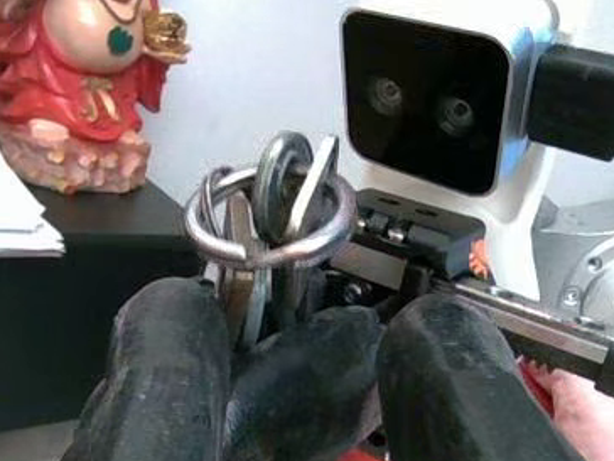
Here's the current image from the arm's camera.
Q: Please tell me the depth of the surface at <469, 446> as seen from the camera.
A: 6.6 cm from the camera.
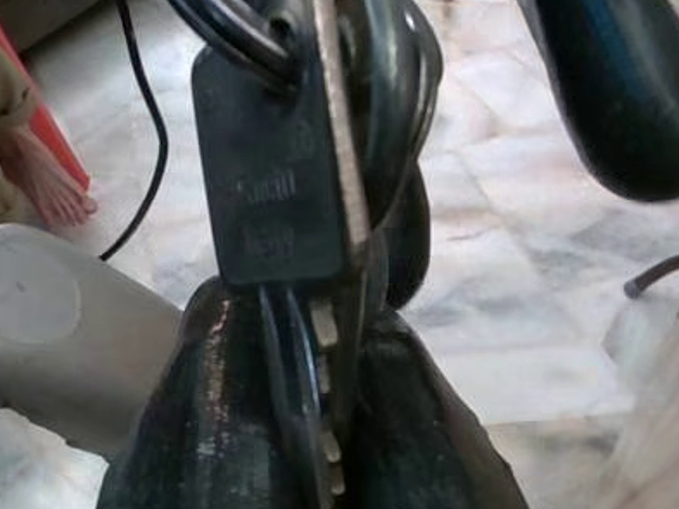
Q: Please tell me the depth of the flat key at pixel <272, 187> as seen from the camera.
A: 6.8 cm from the camera.
